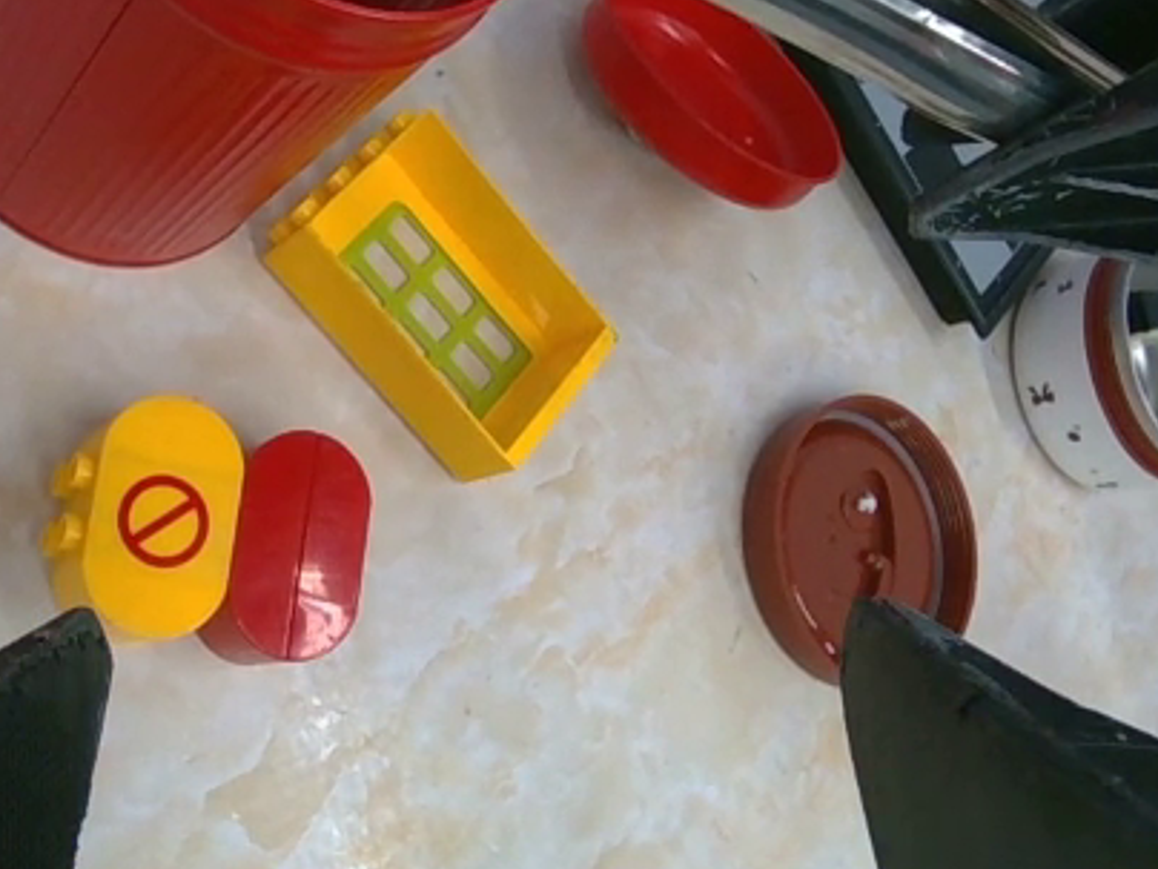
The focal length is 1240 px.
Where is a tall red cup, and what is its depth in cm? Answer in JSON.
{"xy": [144, 76], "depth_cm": 25.4}
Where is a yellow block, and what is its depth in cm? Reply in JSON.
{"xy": [136, 543], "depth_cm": 31.1}
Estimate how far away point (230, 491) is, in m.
0.327
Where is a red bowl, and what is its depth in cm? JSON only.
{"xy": [677, 32], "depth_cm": 48.4}
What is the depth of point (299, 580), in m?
0.331
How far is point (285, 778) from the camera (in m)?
0.355
